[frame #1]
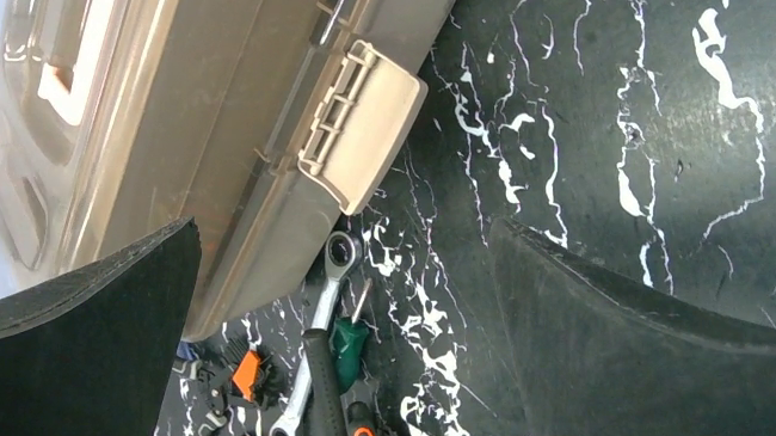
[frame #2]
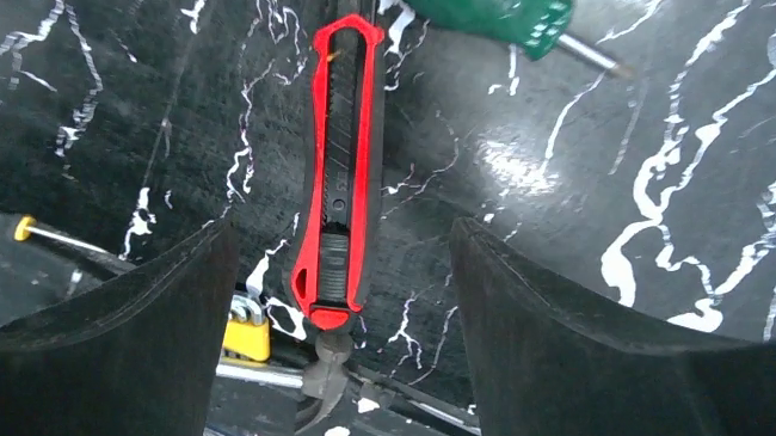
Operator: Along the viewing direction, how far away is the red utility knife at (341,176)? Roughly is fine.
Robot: The red utility knife at (341,176) has a depth from the camera of 219 mm.
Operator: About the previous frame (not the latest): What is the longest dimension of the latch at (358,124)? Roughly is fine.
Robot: The estimated length of the latch at (358,124) is 86 mm.
